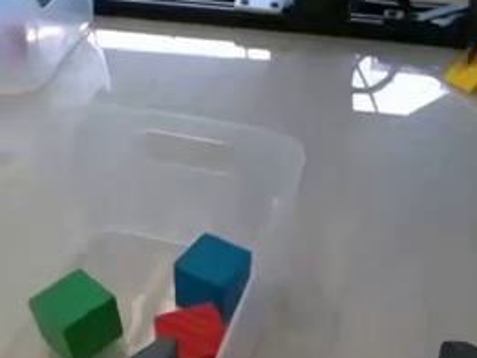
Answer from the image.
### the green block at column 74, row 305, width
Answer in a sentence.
I'd put it at 1.4 inches.

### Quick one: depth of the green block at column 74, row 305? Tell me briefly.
Approximately 10.9 inches.

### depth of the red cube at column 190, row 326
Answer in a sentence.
It's about 10.5 inches away.

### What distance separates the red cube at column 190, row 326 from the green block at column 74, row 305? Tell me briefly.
Best guess: 2.2 inches.

